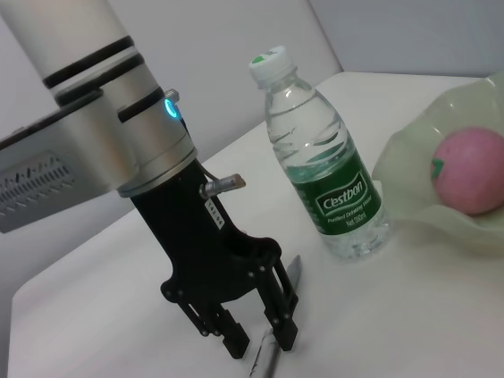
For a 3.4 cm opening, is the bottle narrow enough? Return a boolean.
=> False
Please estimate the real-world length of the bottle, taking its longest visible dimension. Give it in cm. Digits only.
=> 18.1
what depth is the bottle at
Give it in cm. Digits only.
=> 40.5
